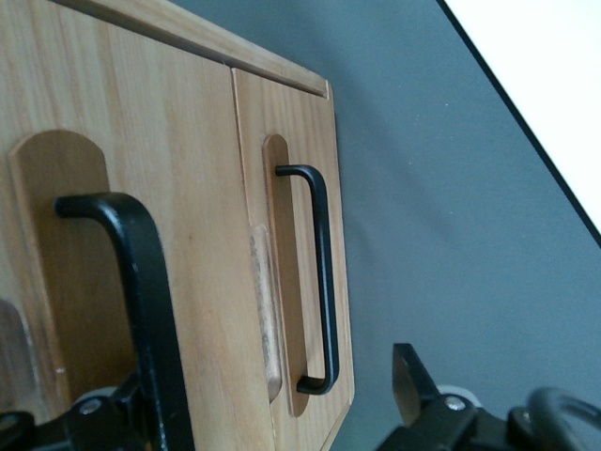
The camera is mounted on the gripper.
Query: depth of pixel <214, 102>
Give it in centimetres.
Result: ~19.2 cm
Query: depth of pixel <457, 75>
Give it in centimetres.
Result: ~30.6 cm
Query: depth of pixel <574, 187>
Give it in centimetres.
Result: ~28.4 cm
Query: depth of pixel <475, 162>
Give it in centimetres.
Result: ~31.4 cm
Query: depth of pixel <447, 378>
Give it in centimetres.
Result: ~36.6 cm
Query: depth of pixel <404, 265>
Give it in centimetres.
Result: ~36.2 cm
